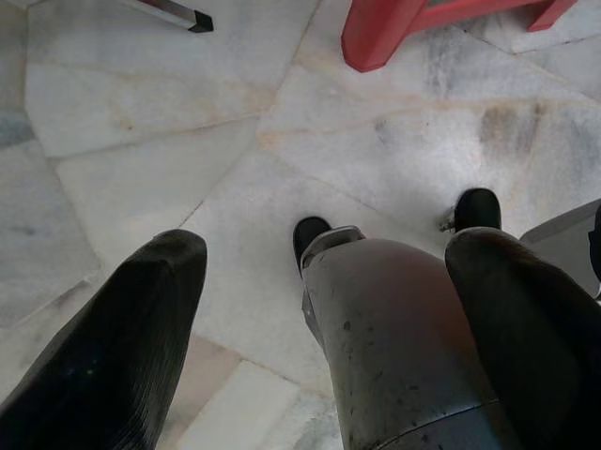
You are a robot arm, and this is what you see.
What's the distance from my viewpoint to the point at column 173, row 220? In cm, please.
Approx. 60.6 cm

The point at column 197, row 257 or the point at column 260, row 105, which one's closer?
The point at column 197, row 257

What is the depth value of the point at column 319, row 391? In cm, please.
Approx. 62.6 cm

